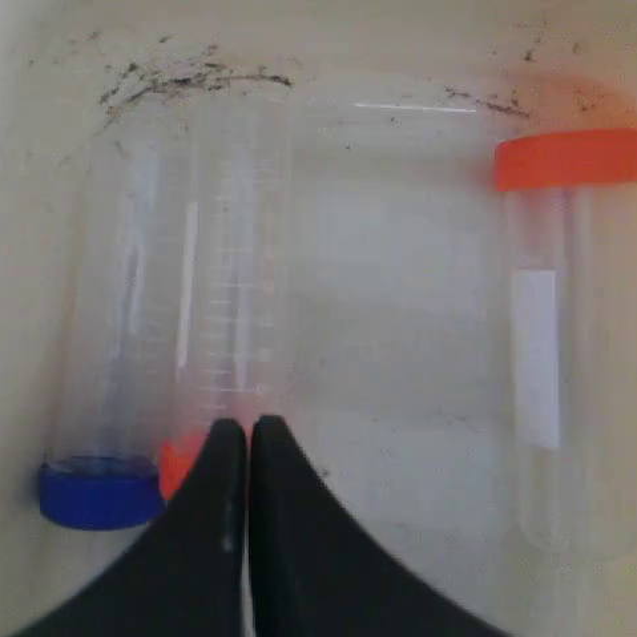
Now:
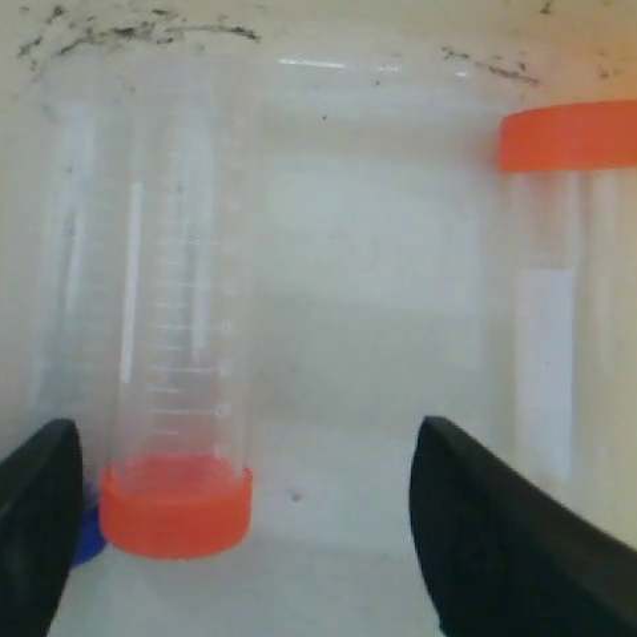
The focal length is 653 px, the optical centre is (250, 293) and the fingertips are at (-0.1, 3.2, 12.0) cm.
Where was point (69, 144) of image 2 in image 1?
[136, 174]
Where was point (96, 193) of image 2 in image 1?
[157, 214]
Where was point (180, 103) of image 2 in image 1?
[227, 138]
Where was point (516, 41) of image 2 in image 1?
[508, 83]
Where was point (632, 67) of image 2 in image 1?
[605, 102]
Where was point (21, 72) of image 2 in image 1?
[100, 115]
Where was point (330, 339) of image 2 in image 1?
[353, 335]
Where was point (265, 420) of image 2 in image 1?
[299, 405]
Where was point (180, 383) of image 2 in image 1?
[226, 368]
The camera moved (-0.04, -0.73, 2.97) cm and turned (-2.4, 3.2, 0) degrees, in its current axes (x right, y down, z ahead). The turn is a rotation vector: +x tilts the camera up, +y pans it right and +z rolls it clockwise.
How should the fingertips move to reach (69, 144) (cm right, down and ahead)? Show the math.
Same point in image 1: (136, 174)
Lens distortion: small
With the camera's turn undone = (136, 174) rotated by (2.4, -3.2, 0) degrees = (97, 144)
Disparity in x = 97 - 69 = 28 px
Pixels from centre = 97 - 250 = -153 px
Depth = (focal length * move right - pixels from centre * move ahead) / disparity = (653 * (-0.04) - (-153) * 2.97) / 28 = (-26.12 - (-454.41)) / 28 = 428.29 / 28 = 15.3 cm
Right of the camera = (x - centre x) * depth / focal length = (69 - 250) * 15.3 / 653 = -4.2 cm
Down from the camera = (y - centre y) * depth / focal length = (144 - 293) * 15.3 / 653 = -3.5 cm
Offset = (right, down, depth) - fingertips = (-4.2, -3.5, 15.3) - (-0.1, 3.2, 12.0) = (-4.1, -6.7, 3.3) cm
Between the fingers? no
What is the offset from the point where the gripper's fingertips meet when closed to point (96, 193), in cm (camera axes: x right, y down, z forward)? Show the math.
Same point in image 1: (157, 214)
Lens distortion: small
With the camera's turn undone = (157, 214) rotated by (2.4, -3.2, 0) degrees = (119, 185)
Disparity in x = 119 - 96 = 23 px
Pixels from centre = 119 - 250 = -131 px
Depth = (focal length * move right - pixels from centre * move ahead) / disparity = (653 * (-0.04) - (-131) * 2.97) / 23 = (-26.12 - (-389.07)) / 23 = 362.95 / 23 = 15.8 cm
Right of the camera = (x - centre x) * depth / focal length = (96 - 250) * 15.8 / 653 = -3.7 cm
Down from the camera = (y - centre y) * depth / focal length = (193 - 293) * 15.8 / 653 = -2.4 cm
Offset = (right, down, depth) - fingertips = (-3.7, -2.4, 15.8) - (-0.1, 3.2, 12.0) = (-3.6, -5.6, 3.8) cm
Between the fingers? no
